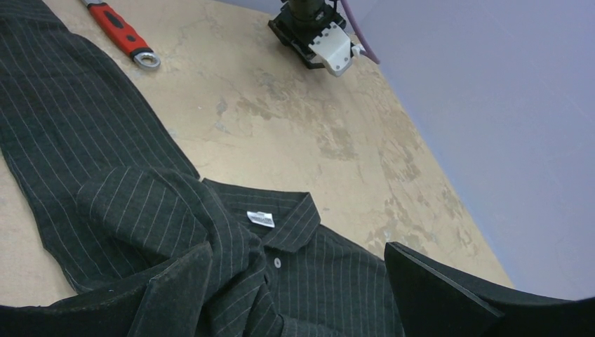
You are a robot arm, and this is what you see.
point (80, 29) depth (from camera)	0.42 metres
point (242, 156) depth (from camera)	0.43 metres
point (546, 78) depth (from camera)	0.49 metres
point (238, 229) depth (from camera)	0.27 metres
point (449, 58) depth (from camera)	0.62 metres
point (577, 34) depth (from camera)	0.46 metres
